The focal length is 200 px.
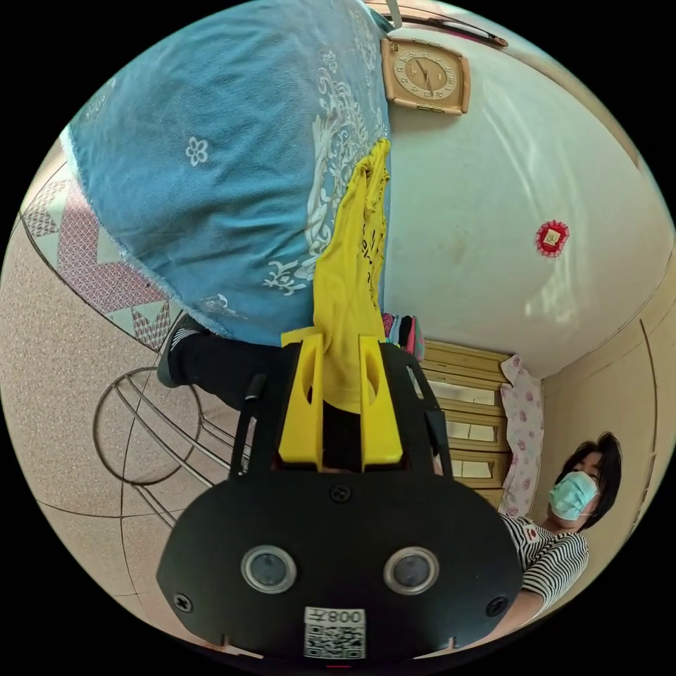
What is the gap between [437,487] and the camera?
46 mm

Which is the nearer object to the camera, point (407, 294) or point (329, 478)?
point (329, 478)

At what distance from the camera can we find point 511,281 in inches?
51.87

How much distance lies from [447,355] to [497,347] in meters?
0.751

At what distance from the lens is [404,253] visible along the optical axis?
1514mm

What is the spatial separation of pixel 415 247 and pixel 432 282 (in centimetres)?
40.7

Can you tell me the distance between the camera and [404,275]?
1.717 meters

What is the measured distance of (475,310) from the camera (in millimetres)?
1782

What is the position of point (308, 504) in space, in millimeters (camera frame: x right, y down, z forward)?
(-9, 45, 44)

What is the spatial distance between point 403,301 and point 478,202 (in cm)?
122.9

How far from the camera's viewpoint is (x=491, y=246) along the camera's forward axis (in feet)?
3.790

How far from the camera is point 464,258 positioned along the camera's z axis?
1343 mm

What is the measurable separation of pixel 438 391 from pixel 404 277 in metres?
1.398

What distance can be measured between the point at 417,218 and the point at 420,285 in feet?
2.263

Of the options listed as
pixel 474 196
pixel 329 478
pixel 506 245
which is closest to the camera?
pixel 329 478

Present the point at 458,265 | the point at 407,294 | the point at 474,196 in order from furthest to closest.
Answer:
1. the point at 407,294
2. the point at 458,265
3. the point at 474,196

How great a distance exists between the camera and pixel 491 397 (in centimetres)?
200.4

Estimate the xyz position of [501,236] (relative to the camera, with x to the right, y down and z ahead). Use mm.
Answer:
(1201, -789, 1050)

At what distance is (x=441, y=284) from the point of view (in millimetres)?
1665

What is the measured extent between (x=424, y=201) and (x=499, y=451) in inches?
106.72

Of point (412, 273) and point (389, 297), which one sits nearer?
point (412, 273)

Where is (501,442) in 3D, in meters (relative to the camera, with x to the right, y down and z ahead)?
(1.958, 1.208, 1.740)

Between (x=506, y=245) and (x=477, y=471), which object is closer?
(x=506, y=245)
